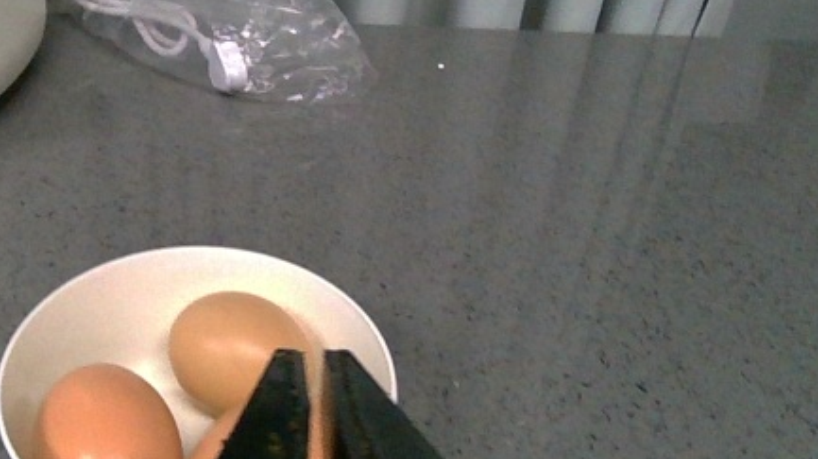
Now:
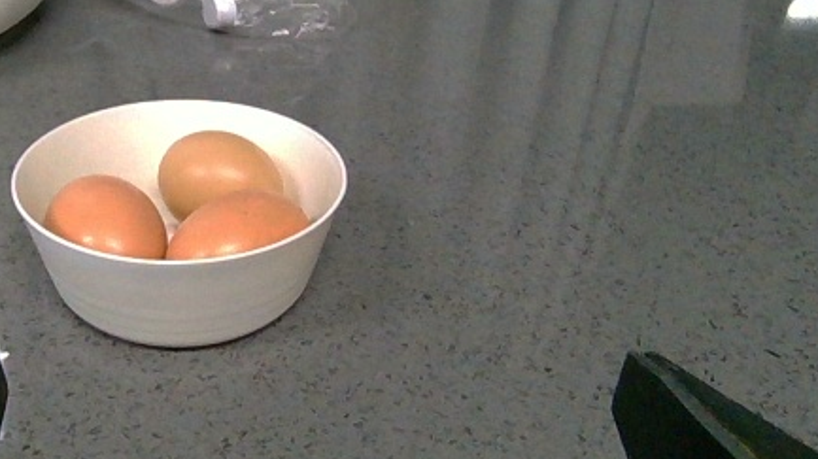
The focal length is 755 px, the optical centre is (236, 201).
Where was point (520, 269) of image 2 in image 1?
[585, 454]
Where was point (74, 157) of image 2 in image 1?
[68, 337]
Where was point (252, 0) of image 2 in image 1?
[264, 64]
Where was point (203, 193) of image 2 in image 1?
[221, 381]
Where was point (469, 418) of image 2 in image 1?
out of view
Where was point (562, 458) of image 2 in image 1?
out of view
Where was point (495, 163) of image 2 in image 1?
[544, 288]
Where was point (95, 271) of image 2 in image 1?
out of view
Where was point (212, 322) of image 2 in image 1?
out of view
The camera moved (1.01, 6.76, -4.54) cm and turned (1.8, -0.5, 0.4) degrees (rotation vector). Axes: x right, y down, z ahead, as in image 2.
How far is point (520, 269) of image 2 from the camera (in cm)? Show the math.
Match in image 1: (585, 454)
Lens distortion: small
With the camera's turn undone = (585, 454) rotated by (-1.8, 0.5, -0.4) degrees = (599, 479)
Parallax in y = 479 − 269 = 210 px
Pixels from centre = 479 − 201 = 278 px
Depth = (focal length × move down − pixels from centre × move ahead) ÷ parallax = (755 × 6.76 − 278 × (-4.54)) ÷ 210 = (5103.8 − (-1262.12)) ÷ 210 = 6365.92 ÷ 210 = 30.3 cm
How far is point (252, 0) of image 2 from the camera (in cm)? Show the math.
Match in image 1: (264, 64)
Lens distortion: small
With the camera's turn undone = (264, 64) rotated by (-1.8, 0.5, -0.4) degrees = (270, 88)
Parallax in y = 88 − 0 = 88 px
Pixels from centre = 88 − 201 = -113 px
Depth = (focal length × move down − pixels from centre × move ahead) ÷ parallax = (755 × 6.76 − (-113) × (-4.54)) ÷ 88 = (5103.8 − 513.02) ÷ 88 = 4590.78 ÷ 88 = 52.2 cm
